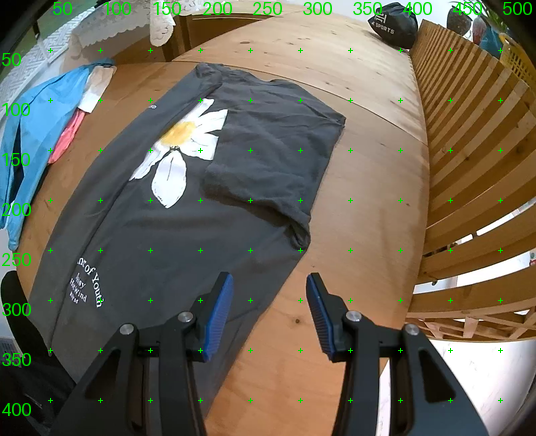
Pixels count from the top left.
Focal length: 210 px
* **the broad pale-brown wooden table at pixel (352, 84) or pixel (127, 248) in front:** pixel (127, 248)
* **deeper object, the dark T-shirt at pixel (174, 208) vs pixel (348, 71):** pixel (348, 71)
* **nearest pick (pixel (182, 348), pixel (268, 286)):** pixel (182, 348)
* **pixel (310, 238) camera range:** 24 cm
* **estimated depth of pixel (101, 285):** 20 cm
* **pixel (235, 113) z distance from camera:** 30 cm
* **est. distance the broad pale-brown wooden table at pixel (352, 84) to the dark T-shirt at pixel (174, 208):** 46 cm
